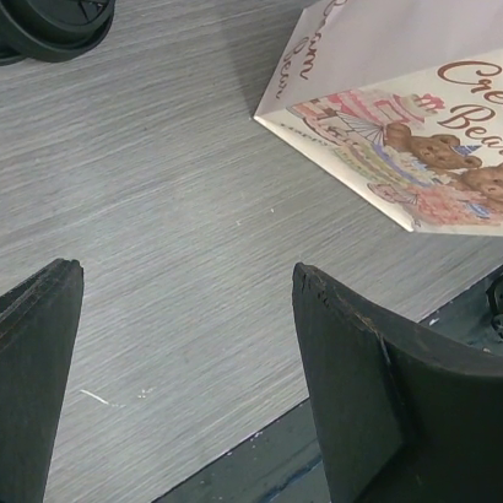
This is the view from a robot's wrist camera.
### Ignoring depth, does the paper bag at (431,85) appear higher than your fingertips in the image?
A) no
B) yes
B

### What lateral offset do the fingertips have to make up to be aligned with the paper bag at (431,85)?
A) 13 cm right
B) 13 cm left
A

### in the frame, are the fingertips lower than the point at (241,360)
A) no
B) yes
A

